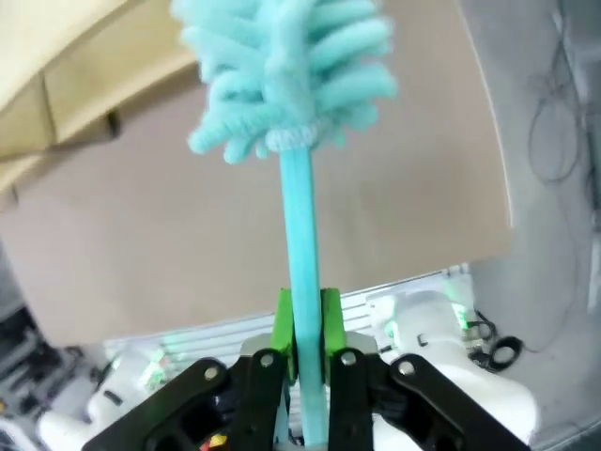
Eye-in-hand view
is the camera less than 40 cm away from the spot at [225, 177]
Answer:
No
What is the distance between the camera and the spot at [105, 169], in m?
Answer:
0.576 m
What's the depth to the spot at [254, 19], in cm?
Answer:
9.6 cm
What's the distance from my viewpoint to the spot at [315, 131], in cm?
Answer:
10.2 cm
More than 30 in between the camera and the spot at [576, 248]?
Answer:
Yes
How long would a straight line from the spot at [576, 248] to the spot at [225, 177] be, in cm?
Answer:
167.9 cm
